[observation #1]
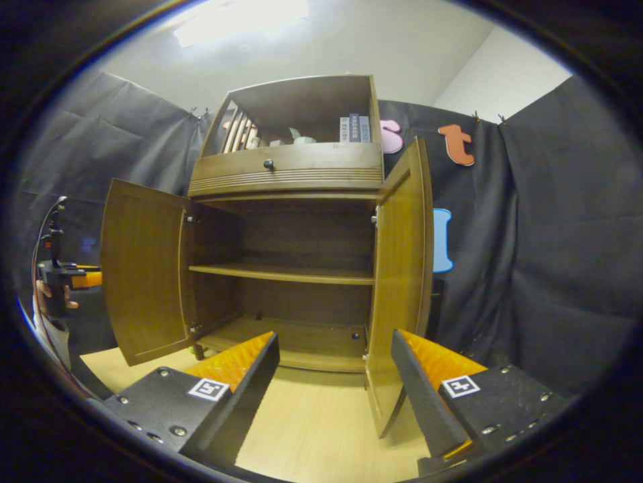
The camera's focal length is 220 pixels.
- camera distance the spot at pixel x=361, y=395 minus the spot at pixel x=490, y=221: -14 inches.
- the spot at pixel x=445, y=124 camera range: 34 inches.
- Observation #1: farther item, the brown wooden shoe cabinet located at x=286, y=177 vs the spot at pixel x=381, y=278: The brown wooden shoe cabinet located at x=286, y=177.
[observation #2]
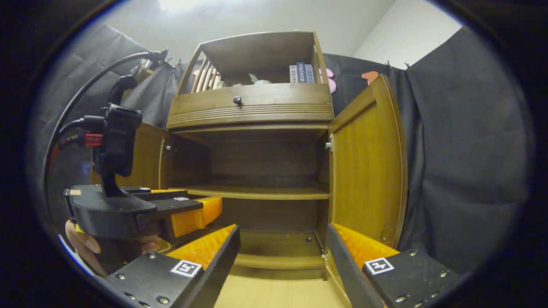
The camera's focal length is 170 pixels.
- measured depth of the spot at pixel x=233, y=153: 33 inches.
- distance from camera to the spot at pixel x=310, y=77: 27 inches.
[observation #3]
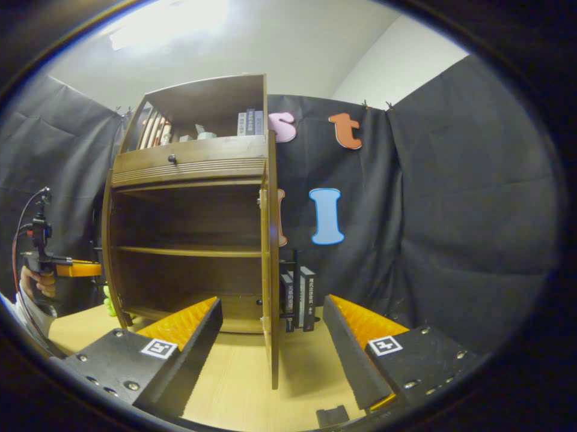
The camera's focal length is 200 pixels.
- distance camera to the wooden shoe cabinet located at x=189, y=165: 19 inches.
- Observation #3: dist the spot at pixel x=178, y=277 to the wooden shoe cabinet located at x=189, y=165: 25 inches.
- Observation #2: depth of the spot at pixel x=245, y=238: 27 inches.
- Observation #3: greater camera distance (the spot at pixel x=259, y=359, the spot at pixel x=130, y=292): The spot at pixel x=130, y=292.
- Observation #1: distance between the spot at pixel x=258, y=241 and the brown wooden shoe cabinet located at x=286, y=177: 18 inches.
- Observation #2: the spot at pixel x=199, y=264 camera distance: 3 inches.
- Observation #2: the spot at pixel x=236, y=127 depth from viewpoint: 19 inches.
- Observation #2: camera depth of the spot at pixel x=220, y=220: 31 inches.
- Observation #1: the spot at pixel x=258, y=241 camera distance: 35 inches.
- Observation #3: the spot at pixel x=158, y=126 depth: 29 inches.
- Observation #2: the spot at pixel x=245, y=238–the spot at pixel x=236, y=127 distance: 23 inches.
